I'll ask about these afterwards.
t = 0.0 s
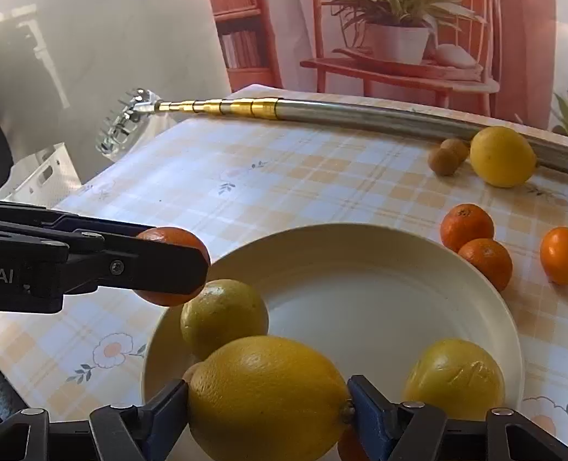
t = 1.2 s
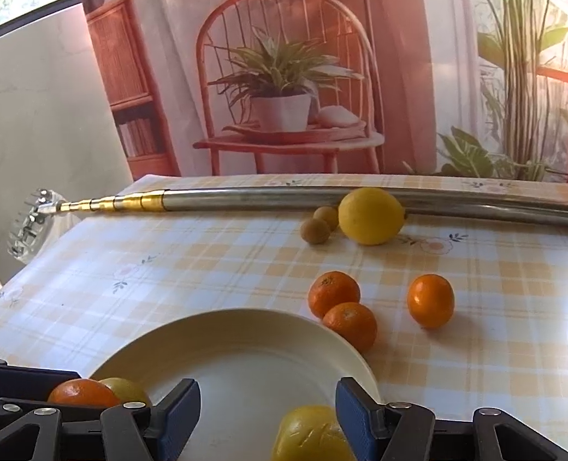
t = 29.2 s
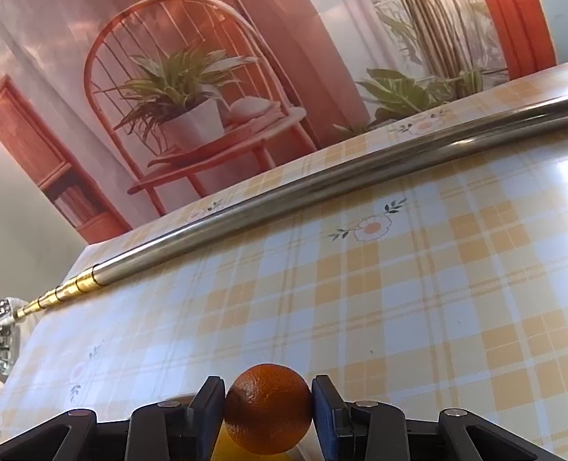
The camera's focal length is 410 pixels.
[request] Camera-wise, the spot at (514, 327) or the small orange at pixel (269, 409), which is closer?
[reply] The small orange at pixel (269, 409).
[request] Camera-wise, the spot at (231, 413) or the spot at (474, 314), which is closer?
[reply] It's the spot at (231, 413).
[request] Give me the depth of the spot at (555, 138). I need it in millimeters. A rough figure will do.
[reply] It's 288 mm away.
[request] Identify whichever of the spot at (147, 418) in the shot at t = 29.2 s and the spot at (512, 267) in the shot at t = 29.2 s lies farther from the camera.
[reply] The spot at (512, 267) in the shot at t = 29.2 s is further away.
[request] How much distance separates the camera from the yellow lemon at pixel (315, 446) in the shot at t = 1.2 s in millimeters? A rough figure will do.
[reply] About 165 mm from the camera.
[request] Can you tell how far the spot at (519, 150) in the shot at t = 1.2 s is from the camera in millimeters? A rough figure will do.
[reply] Approximately 704 mm.
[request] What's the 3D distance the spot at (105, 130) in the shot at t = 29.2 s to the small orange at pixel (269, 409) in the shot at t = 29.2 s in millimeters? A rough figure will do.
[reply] Close to 880 mm.
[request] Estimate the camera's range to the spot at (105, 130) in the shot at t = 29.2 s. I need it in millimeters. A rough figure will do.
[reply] 851 mm, roughly.
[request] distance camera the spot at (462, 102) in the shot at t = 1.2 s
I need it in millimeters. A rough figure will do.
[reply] About 721 mm.
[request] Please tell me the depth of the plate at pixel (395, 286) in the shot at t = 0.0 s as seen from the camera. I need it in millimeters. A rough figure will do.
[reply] 251 mm or so.
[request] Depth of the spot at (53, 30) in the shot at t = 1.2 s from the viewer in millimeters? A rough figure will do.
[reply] It's about 1089 mm away.
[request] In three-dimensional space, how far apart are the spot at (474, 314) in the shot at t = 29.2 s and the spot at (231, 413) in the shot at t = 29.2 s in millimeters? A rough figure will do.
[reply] About 156 mm apart.
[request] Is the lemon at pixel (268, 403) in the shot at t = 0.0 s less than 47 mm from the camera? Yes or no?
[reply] No
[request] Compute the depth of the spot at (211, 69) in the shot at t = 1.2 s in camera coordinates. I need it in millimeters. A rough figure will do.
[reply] Estimated at 895 mm.
